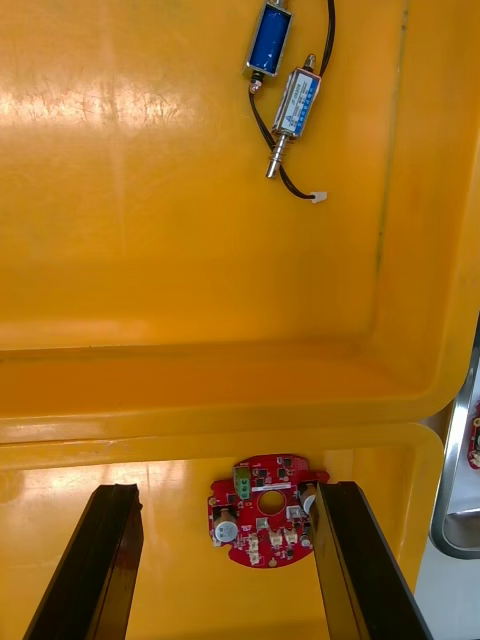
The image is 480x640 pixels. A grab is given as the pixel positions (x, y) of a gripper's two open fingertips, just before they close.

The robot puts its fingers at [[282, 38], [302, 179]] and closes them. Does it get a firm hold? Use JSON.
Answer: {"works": false, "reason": "blocked"}

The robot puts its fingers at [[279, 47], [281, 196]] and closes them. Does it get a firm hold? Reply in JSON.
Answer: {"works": false, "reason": "blocked"}

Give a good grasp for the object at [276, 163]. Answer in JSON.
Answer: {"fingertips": [[240, 136], [332, 111]]}

